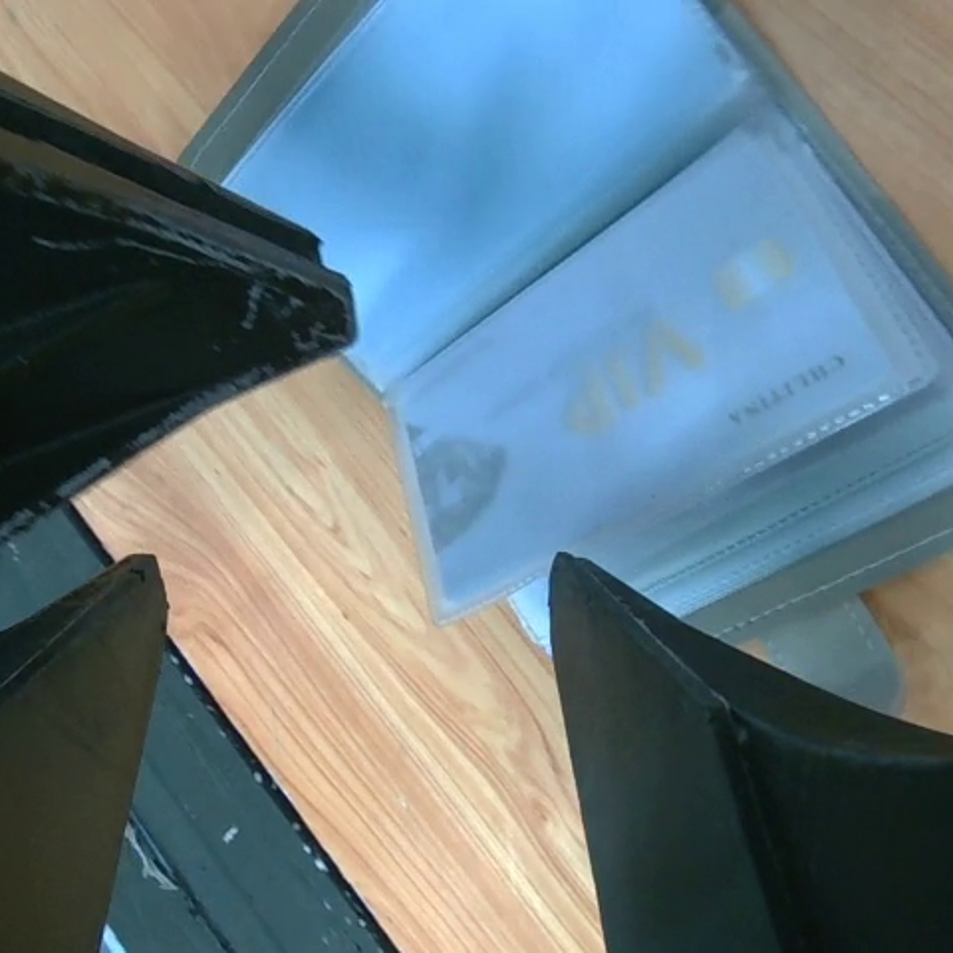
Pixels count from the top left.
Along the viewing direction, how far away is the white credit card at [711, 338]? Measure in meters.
Maybe 0.143 meters.
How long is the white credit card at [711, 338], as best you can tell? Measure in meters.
Best guess, 0.089 meters.
